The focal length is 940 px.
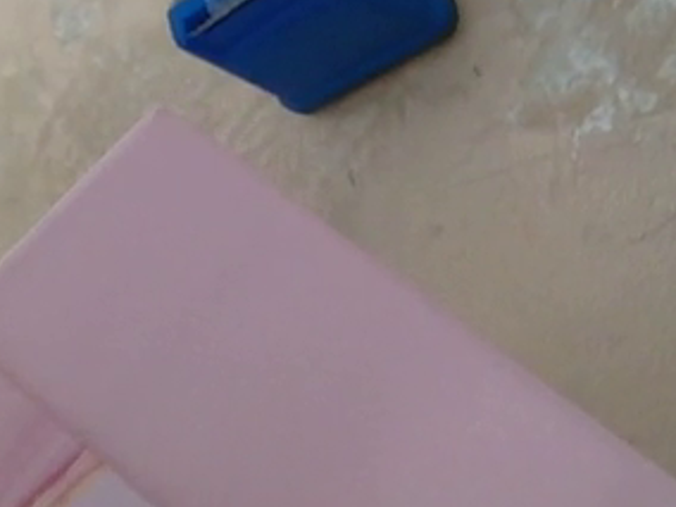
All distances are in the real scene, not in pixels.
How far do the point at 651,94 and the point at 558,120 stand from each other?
0.078 feet

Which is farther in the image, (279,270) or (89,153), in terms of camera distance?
(89,153)

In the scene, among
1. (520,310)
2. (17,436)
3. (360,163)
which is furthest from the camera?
(360,163)

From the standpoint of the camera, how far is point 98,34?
0.38 m

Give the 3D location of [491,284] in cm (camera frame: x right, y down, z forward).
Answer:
(4.2, 0.9, 27.3)

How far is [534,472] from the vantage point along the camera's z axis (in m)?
0.10

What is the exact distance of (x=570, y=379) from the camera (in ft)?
0.85

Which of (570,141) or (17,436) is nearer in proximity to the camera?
(17,436)

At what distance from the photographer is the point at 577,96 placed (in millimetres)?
262

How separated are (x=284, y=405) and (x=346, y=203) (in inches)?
7.97

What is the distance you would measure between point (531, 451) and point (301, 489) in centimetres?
2.5

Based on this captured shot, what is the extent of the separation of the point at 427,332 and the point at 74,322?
0.04 m

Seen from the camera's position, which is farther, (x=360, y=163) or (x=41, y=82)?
(x=41, y=82)

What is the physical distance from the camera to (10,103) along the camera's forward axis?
41.1cm

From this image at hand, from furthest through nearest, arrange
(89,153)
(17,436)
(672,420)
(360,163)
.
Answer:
(89,153), (360,163), (672,420), (17,436)

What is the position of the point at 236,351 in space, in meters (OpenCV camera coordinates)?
(-0.011, 0.011, 0.105)

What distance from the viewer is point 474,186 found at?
0.911 feet

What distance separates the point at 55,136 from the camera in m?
0.39

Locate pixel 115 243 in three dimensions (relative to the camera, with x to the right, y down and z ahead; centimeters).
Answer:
(-2.6, -0.1, 10.9)

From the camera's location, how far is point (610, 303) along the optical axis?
0.835 feet

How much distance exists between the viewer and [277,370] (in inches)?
4.13

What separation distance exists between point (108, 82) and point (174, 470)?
0.30 meters

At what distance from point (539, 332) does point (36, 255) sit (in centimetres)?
18.1
